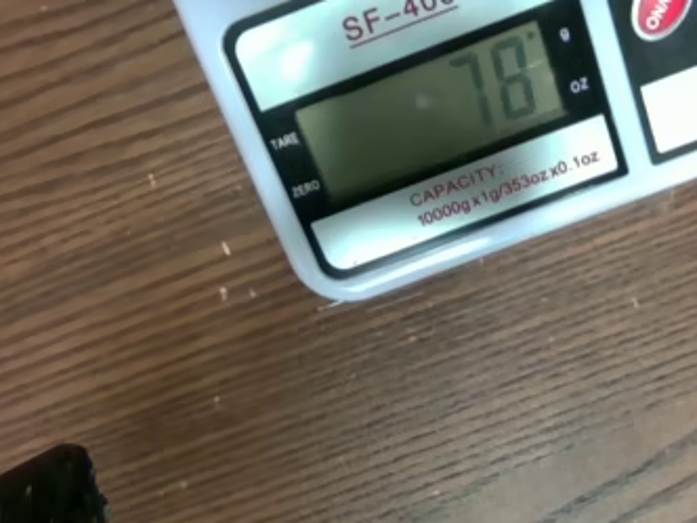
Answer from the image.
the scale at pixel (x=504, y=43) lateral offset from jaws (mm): right: 14
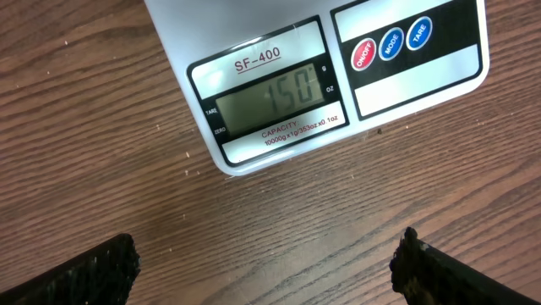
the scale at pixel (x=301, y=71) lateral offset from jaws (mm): right: 15
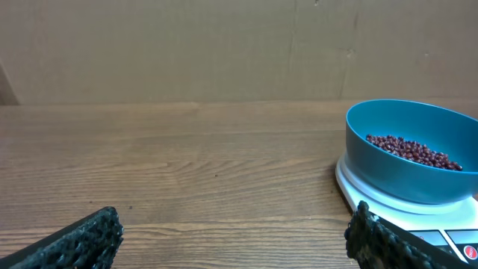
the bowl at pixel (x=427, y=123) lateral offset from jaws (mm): right: 268
